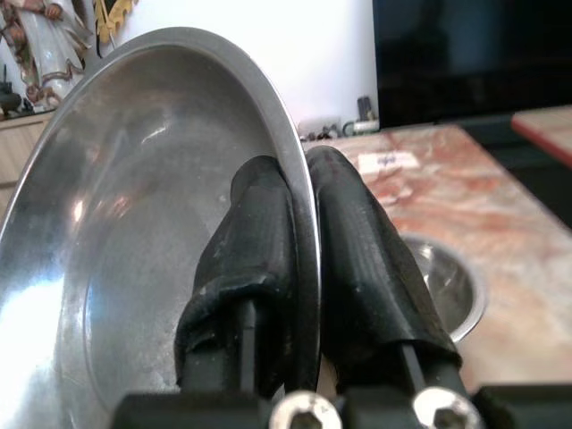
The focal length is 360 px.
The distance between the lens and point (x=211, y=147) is 5.4 inches.
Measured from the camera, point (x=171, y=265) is 5.6 inches away.
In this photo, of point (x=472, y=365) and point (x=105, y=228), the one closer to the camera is point (x=105, y=228).
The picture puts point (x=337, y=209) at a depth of 2.6 inches.
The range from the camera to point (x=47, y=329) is 6.9 inches.
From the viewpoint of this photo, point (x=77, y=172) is 7.3 inches away.
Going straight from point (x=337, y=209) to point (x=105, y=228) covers 5.9 inches.
